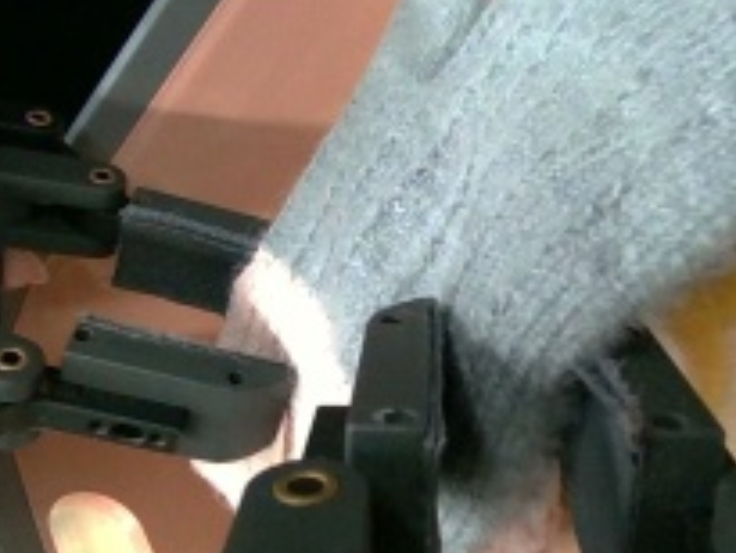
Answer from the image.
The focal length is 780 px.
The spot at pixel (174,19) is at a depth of 188 mm.
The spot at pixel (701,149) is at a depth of 92 mm.
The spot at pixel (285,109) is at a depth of 216 mm.
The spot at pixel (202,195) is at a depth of 219 mm.
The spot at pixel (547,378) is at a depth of 94 mm.
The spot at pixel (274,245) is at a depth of 159 mm.
